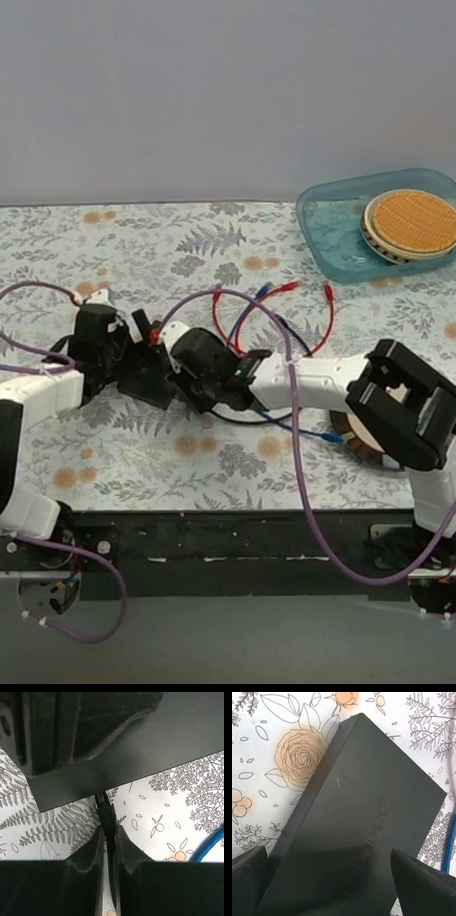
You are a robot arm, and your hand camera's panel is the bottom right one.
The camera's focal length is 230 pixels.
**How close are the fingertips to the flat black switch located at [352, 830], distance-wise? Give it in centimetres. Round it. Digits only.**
2

